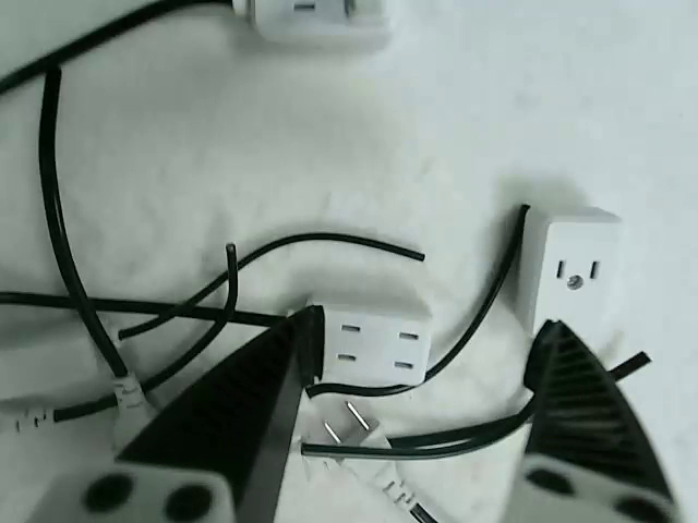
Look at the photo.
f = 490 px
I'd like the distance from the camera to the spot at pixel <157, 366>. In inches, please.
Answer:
Approximately 8.3 in
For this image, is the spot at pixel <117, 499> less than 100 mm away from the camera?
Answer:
Yes
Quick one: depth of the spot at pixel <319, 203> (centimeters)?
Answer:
Approximately 19.6 cm
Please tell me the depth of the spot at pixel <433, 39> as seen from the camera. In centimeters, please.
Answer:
Approximately 18.2 cm
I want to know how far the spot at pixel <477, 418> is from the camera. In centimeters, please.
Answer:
Approximately 21.5 cm
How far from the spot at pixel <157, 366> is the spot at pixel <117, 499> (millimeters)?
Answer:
Approximately 151 mm
